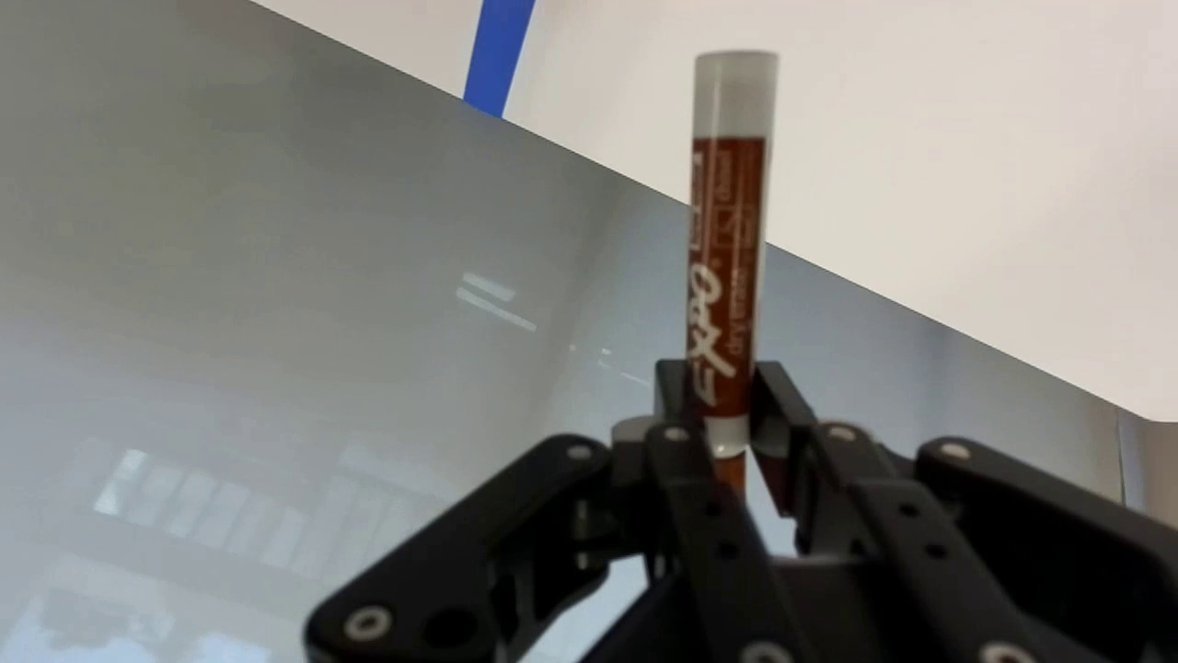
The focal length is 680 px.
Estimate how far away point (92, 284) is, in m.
0.763
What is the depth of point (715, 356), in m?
0.153
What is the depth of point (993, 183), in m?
0.328
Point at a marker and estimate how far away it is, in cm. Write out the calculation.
Position in the image: (733, 72)
Opposite edges: (688, 270), (761, 274)
Size in the image = sqrt((761 - 688)**2 + (274 - 270)**2) = 73 px
Real size ~ 1.6 cm
Depth = focal length * real size / size in the image = 680 * 1.6 / 73 = 14.9 cm
